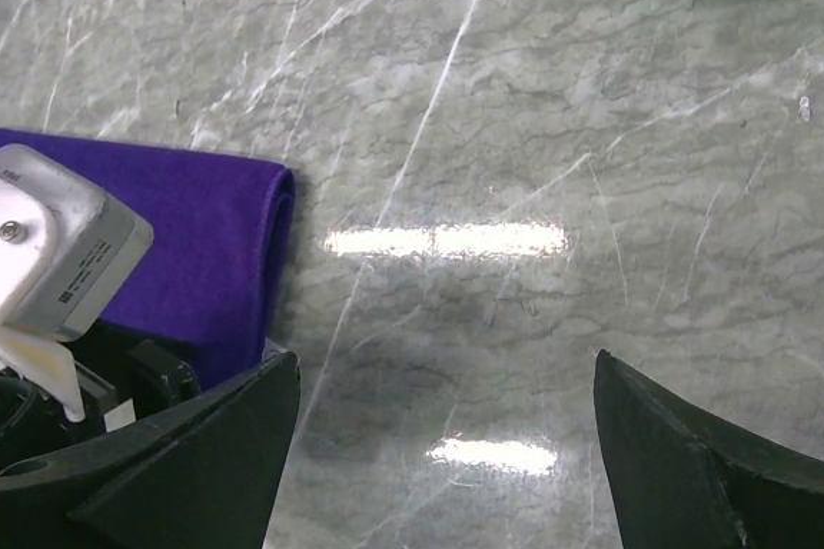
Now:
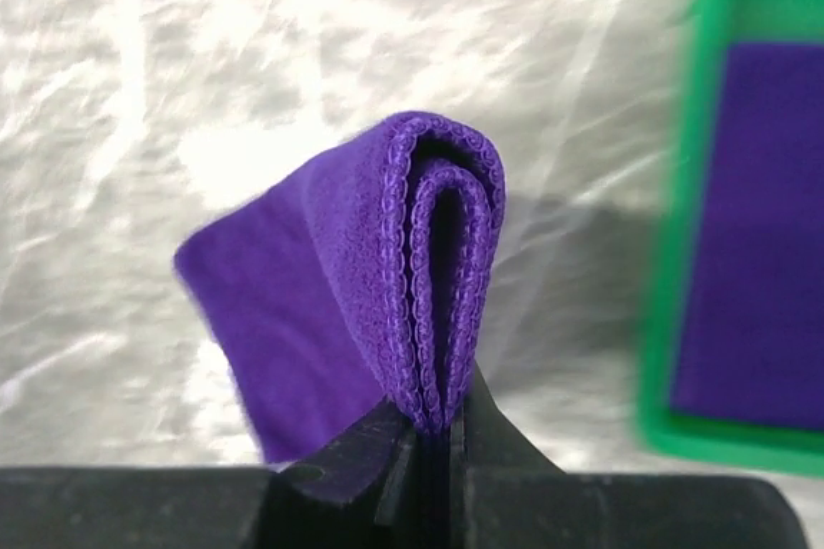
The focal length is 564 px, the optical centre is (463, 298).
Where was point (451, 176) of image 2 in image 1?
moved
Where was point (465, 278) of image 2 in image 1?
moved
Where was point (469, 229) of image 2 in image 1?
moved
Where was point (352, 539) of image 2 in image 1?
on the gripper
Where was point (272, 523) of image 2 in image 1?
on the gripper
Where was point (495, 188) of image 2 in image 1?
moved
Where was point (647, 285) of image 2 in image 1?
out of view
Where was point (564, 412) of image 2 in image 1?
[563, 39]
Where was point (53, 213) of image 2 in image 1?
[93, 12]
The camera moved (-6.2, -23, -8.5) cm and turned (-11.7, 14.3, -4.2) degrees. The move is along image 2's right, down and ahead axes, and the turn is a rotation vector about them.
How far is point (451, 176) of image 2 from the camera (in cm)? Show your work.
In image 1: it moved, so can't triangulate
Depth ≈ 10.8 cm
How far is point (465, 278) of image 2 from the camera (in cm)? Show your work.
In image 1: it moved, so can't triangulate
Depth ≈ 11.2 cm
